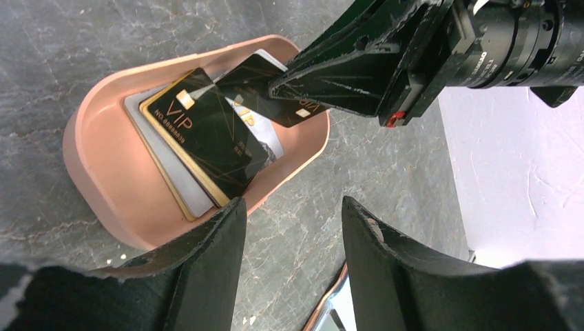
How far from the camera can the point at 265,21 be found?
288 millimetres

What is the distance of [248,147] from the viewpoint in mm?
228

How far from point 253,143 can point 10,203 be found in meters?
0.141

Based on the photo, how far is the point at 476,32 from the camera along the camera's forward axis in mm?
129

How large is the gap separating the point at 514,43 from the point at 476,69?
21 mm

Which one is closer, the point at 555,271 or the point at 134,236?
the point at 555,271

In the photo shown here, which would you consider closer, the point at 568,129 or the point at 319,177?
the point at 319,177

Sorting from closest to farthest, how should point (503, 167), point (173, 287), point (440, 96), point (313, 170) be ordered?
point (173, 287) < point (313, 170) < point (503, 167) < point (440, 96)

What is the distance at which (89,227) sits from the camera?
161mm

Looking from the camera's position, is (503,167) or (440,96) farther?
(440,96)

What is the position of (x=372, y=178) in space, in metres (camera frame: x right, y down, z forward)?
(0.101, 0.017, 0.402)

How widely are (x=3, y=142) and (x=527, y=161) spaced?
0.805 metres

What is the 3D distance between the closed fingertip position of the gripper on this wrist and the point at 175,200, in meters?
0.089

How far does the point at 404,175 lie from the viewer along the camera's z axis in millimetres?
482

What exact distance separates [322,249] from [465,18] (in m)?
0.235

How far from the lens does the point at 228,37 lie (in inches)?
9.88

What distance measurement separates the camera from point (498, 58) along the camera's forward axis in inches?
6.43

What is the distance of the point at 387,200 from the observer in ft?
1.396

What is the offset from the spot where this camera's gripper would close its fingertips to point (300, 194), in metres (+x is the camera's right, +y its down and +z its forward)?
(0.006, 0.009, 0.142)

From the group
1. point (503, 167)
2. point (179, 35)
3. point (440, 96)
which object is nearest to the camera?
point (179, 35)

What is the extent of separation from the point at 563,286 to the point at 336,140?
322 millimetres

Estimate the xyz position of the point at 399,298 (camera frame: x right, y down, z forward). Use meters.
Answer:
(0.023, 0.029, 0.066)

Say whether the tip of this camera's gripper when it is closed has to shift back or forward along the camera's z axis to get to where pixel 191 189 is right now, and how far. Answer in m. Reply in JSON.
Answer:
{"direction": "forward", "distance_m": 0.048}

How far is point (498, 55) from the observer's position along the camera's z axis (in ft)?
0.533

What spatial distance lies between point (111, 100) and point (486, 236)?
32.00 inches

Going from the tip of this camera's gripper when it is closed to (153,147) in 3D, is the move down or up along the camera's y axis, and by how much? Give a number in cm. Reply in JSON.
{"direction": "up", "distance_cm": 3.0}

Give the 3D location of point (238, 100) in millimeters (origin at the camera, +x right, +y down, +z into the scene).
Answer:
(-46, -52, 233)
